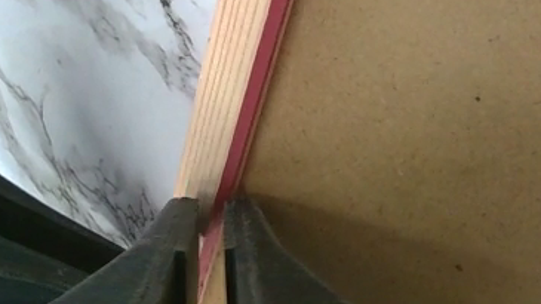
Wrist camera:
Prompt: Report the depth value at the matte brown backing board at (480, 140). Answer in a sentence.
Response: The scene depth at the matte brown backing board at (480, 140) is 4.1 inches.

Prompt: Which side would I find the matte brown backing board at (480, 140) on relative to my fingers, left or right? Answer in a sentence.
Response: Measured against the claw, the matte brown backing board at (480, 140) lies right.

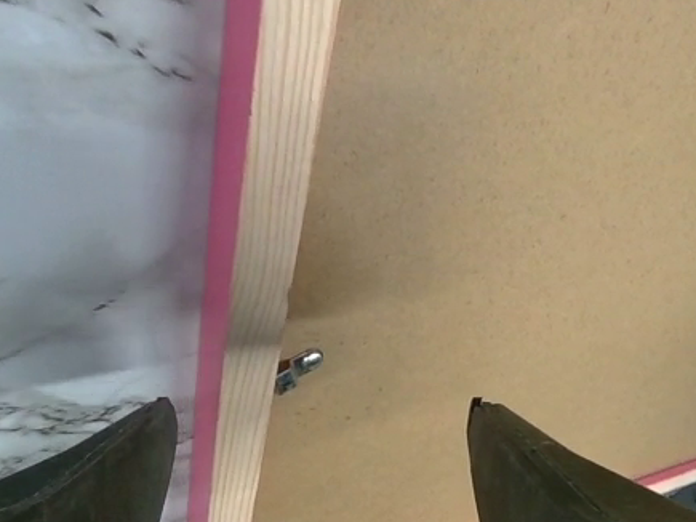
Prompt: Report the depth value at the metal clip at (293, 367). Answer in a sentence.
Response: The scene depth at the metal clip at (293, 367) is 7.2 inches.

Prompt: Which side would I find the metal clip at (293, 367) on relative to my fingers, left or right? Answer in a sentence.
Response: Measured against the claw, the metal clip at (293, 367) lies left.

